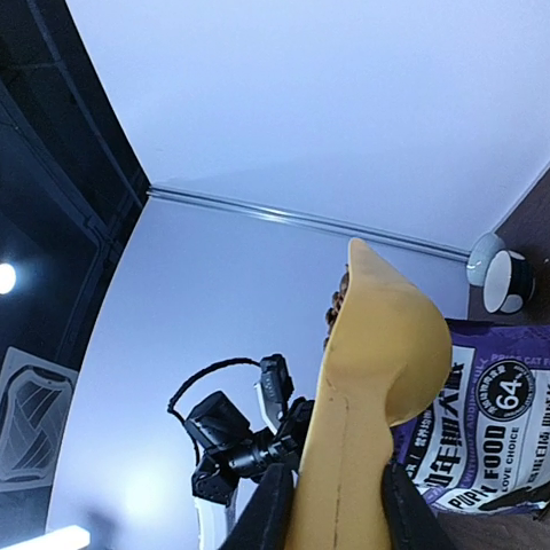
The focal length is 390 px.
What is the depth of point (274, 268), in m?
0.989
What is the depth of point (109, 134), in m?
2.358
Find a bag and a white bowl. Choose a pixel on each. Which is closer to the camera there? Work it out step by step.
Bag: at (492, 447), depth ~ 33.3 cm
White bowl: at (489, 245), depth ~ 69.5 cm
Depths: 33.3 < 69.5
Closer: bag
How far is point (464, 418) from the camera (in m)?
0.340
